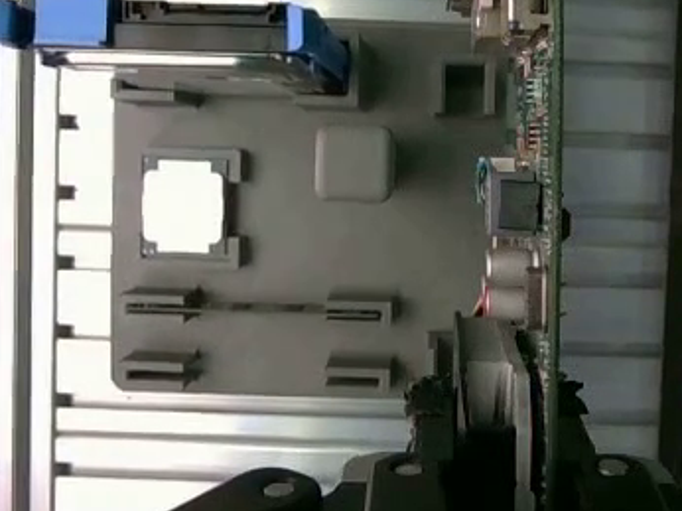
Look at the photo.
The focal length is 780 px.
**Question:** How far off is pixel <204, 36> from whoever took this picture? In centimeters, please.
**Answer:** About 28.8 centimeters

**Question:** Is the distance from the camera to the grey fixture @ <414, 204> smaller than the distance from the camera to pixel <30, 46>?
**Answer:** Nope

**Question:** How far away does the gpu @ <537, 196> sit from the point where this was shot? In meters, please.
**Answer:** About 0.137 meters

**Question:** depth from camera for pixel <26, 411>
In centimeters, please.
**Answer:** About 48.8 centimeters

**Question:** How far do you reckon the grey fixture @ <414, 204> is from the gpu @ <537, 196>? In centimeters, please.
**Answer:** About 29.8 centimeters

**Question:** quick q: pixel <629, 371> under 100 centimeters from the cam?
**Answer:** Yep

